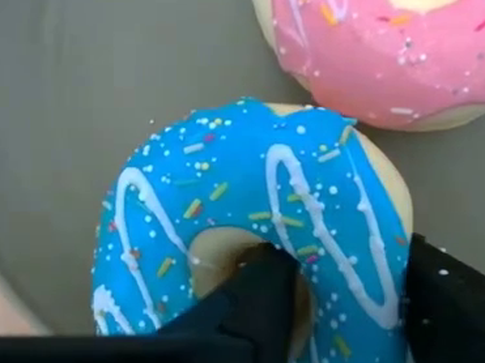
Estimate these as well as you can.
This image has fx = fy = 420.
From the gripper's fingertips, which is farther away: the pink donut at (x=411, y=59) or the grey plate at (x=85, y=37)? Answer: grey plate
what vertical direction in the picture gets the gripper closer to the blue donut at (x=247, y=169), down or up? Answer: up
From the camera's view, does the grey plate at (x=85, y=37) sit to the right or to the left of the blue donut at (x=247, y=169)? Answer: left
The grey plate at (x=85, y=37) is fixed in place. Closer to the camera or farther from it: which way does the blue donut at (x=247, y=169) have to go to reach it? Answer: farther
